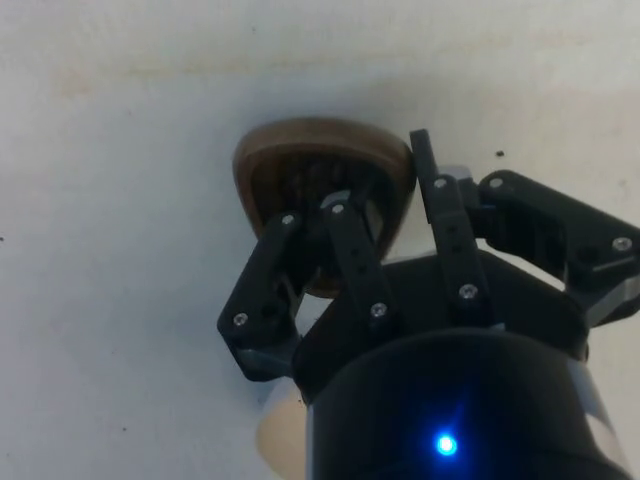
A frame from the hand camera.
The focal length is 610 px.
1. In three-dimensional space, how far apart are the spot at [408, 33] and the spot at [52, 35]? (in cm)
16.6 centimetres
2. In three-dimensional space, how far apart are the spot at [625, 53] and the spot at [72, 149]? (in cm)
27.3 centimetres
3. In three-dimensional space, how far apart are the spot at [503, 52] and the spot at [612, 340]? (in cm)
19.8 centimetres
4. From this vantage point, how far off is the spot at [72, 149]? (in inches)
12.8 inches
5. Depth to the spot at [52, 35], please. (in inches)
11.4 inches
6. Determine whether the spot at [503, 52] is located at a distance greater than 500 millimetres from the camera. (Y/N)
N
